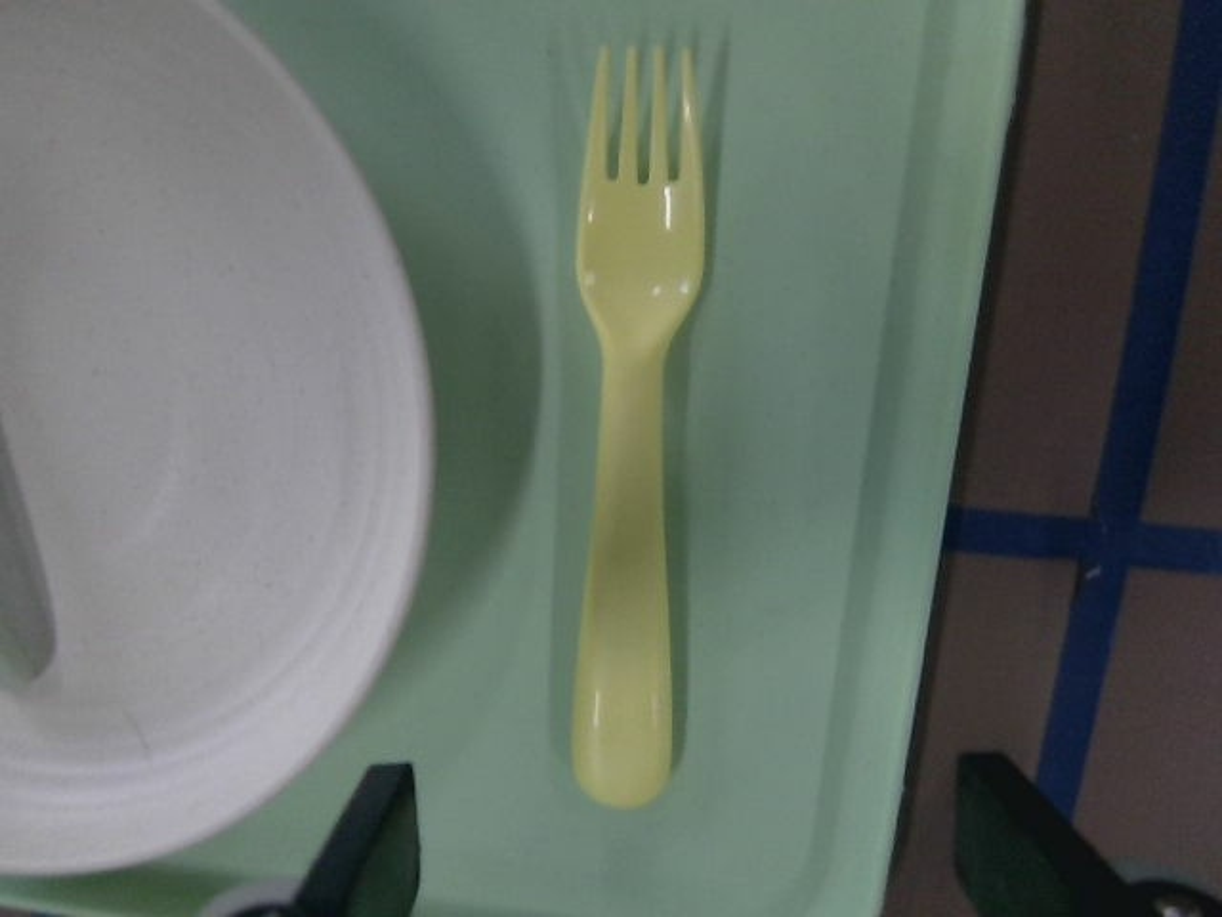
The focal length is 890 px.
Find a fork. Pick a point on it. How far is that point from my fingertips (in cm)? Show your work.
Where the fingertips would meet: at (680, 780), depth: about 16.0 cm
Fork: at (638, 220), depth: about 18.0 cm
Ahead = object depth - fingertip depth = 18.0 - 16.0 = 2.0 cm
Right of the fingertips: about -0.7 cm
Down from the fingertips: about -10.7 cm
Total distance = sqrt(ahead^2 + right^2 + down^2) = sqrt(2.0^2 + (-0.7)^2 + (-10.7)^2) = 10.9 cm
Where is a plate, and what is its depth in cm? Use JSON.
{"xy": [218, 421], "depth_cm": 19.5}
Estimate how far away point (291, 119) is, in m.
0.173
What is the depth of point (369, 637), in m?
0.192
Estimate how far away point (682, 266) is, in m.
0.180
